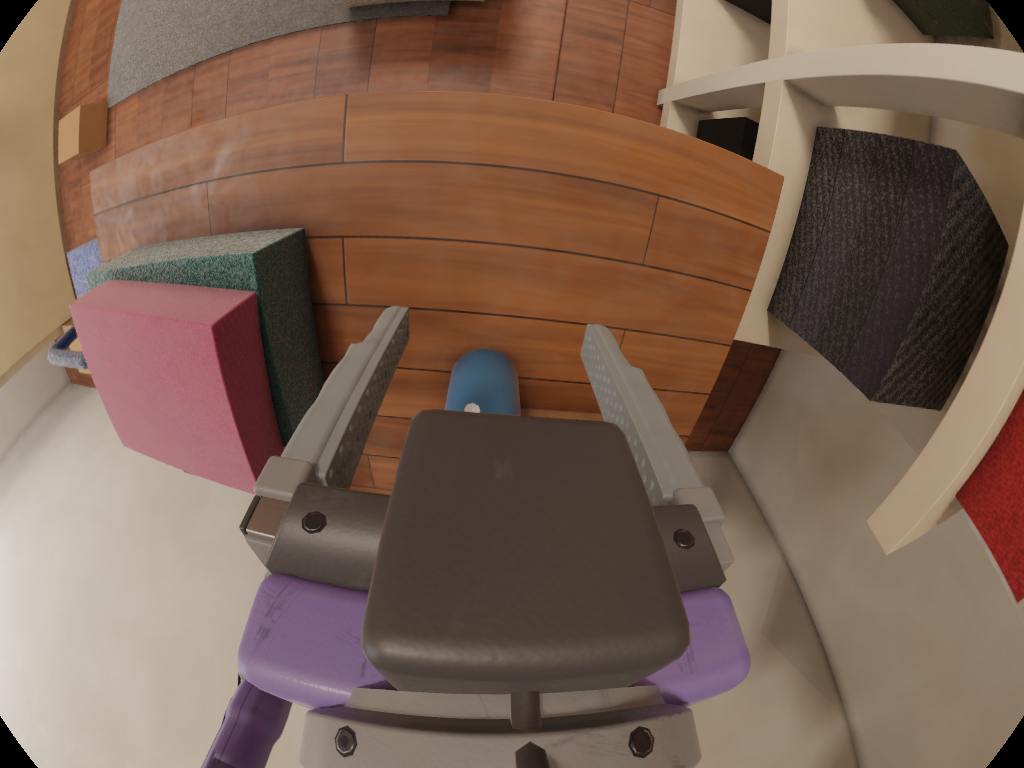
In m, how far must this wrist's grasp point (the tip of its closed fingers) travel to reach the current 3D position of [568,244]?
0.187

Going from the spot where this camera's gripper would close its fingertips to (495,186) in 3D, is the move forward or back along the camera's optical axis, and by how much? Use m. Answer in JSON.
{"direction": "forward", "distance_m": 0.115}

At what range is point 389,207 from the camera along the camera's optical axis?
0.941 ft

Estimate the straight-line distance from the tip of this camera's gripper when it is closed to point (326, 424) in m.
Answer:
0.096

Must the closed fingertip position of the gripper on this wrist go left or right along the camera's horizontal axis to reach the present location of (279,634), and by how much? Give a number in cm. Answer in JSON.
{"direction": "left", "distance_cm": 2.6}

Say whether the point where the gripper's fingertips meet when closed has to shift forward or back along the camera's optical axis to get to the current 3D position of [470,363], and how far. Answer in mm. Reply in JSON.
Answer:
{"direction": "forward", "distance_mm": 180}

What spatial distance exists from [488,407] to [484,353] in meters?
0.085

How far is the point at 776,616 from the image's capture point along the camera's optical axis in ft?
2.765

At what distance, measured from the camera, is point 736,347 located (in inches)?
48.40

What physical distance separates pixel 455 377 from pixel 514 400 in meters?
0.063

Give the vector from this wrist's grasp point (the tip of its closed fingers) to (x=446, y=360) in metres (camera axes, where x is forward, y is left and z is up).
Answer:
(0.211, 0.061, 0.000)

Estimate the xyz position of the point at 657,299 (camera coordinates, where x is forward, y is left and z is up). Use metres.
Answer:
(0.344, -0.147, 0.085)

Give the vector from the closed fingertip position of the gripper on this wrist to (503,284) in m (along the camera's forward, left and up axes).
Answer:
(0.167, 0.001, 0.068)

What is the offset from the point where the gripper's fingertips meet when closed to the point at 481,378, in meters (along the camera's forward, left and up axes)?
(0.155, 0.020, -0.020)

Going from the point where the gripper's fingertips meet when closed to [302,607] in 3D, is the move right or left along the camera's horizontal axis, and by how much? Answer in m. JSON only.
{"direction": "left", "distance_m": 0.024}

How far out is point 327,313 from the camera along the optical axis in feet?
1.118

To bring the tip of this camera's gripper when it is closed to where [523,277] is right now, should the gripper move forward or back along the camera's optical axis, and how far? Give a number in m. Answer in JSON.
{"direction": "forward", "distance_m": 0.164}

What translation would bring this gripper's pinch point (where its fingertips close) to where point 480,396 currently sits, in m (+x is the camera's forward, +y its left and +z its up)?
(0.133, 0.019, -0.035)

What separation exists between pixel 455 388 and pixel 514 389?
0.054m

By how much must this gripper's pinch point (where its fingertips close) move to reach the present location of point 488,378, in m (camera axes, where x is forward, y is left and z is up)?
(0.157, 0.014, -0.020)
